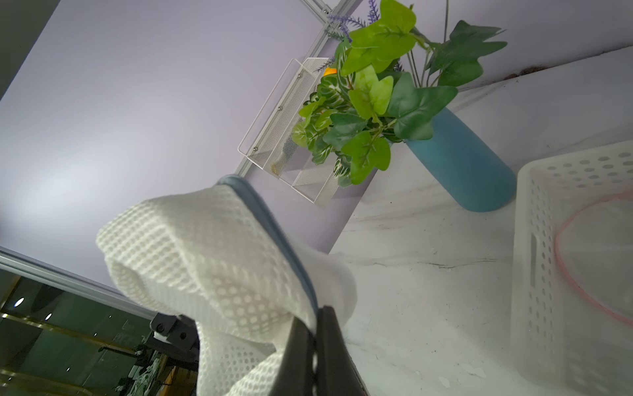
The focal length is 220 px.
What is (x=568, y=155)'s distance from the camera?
28.2 cm

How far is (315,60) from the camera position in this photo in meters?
0.618

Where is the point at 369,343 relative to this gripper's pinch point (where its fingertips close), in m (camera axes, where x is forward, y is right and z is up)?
(0.391, 0.123, -0.255)

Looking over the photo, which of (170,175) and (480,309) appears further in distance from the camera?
(170,175)

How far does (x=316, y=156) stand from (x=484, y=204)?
314 mm

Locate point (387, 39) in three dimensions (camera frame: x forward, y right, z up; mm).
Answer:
(210, 71, 136)

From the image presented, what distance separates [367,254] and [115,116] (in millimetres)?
772

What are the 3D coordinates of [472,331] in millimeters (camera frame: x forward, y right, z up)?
(344, 248, -201)

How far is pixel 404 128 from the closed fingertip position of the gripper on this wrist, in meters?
0.212

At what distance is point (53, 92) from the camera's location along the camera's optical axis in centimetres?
55.1

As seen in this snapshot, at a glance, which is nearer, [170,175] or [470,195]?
[470,195]

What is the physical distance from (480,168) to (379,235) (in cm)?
31.7

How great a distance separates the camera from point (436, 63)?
10.58 inches

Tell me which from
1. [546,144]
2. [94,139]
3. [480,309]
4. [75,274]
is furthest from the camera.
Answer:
[75,274]

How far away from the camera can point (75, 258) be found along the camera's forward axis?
62.3 cm

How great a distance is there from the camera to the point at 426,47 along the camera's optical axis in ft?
0.734

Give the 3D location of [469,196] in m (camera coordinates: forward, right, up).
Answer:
(0.396, 0.280, -0.006)

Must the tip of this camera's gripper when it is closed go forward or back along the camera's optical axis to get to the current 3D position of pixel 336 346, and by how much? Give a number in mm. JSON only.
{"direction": "back", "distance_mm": 25}

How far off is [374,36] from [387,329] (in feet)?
1.598

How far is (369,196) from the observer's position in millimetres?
763

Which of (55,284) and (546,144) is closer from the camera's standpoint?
(546,144)

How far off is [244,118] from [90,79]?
382mm

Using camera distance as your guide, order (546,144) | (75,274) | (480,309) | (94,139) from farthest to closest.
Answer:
(75,274)
(94,139)
(546,144)
(480,309)

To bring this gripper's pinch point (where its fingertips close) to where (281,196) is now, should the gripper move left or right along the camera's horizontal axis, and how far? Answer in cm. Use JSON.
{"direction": "left", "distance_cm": 11.0}

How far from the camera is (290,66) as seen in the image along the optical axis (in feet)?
2.282

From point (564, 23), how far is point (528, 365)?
50.9 cm

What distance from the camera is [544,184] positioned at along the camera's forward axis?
319 mm
